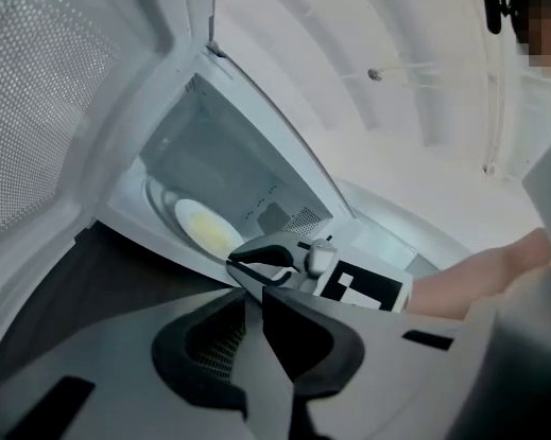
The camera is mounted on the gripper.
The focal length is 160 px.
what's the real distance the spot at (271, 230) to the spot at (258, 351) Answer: 0.238 meters
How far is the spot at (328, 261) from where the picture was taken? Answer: 0.133 meters
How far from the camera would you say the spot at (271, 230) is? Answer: 0.366 meters
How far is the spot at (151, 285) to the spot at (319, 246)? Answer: 0.207 meters
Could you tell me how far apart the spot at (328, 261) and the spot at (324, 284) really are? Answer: 0.020 meters
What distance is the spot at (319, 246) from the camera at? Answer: 0.144 meters
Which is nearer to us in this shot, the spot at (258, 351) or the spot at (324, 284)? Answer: The spot at (324, 284)
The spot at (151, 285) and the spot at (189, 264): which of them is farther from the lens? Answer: The spot at (189, 264)
